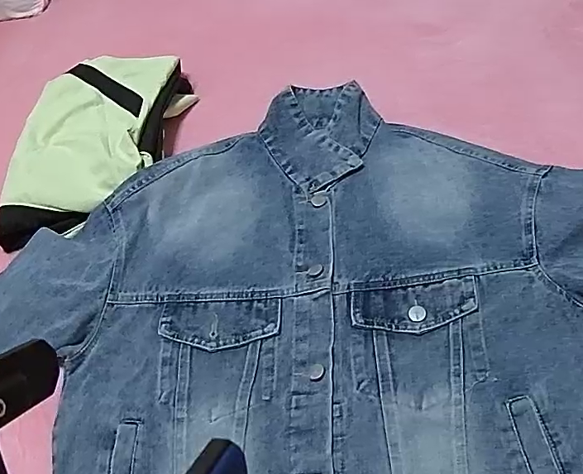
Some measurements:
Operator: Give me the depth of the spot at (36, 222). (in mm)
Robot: Depth: 633 millimetres.
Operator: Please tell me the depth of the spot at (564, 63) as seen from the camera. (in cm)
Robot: The depth is 66.6 centimetres.
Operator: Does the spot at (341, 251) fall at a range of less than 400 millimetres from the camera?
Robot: no
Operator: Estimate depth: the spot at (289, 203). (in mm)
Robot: 585 millimetres or so.
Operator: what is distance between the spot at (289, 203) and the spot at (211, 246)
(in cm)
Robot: The distance is about 10.2 centimetres.
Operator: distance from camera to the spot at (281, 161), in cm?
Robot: The spot at (281, 161) sits about 62.0 centimetres away.
